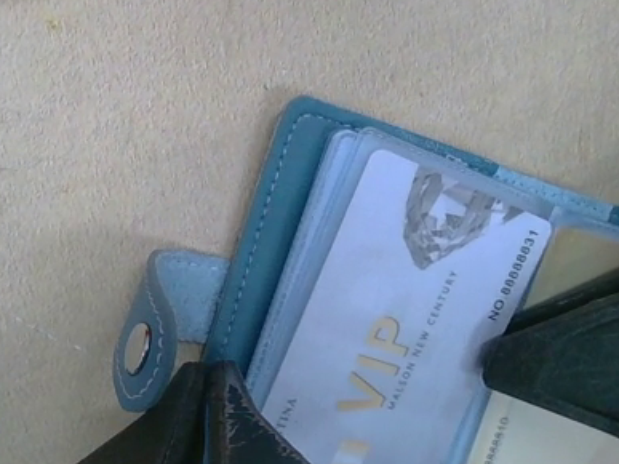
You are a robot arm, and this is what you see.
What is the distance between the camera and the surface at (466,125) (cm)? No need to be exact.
16 cm

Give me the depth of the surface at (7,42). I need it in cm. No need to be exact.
12 cm

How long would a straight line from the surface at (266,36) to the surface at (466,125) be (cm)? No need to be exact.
6 cm

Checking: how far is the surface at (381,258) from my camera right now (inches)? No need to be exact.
6 in

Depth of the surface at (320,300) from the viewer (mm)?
149 mm

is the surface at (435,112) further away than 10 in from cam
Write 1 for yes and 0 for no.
0

